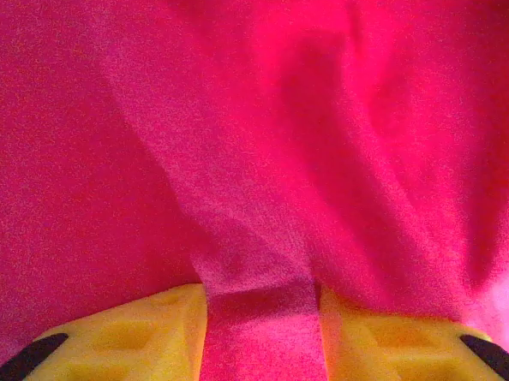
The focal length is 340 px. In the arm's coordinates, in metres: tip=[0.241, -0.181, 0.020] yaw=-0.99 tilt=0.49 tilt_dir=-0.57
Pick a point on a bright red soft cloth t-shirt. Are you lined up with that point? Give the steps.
Bright red soft cloth t-shirt: pixel (157, 86)
Where the gripper would land: (262, 302)
Offset right in the picture ≈ -0.023 m
Offset up in the picture ≈ 0.058 m
Picture right, in the arm's axes = (cos(yaw), sin(yaw)) = (cos(-0.99), sin(-0.99)) = (0.549, -0.836)
Picture up, in the arm's axes = (-sin(yaw), cos(yaw)) = (0.836, 0.549)
Move = offset right * picture right + offset up * picture up = -0.023 * (0.549, -0.836) + 0.058 * (0.836, 0.549) = (0.036, 0.051) m
New position = tip + move = (0.241, -0.181) + (0.036, 0.051) = (0.277, -0.130) m
Distance to move = sqrt(0.036^2 + 0.051^2) = 0.062 m
Lined up (within 0.02 m)? 0.062 >= 0.02, so no
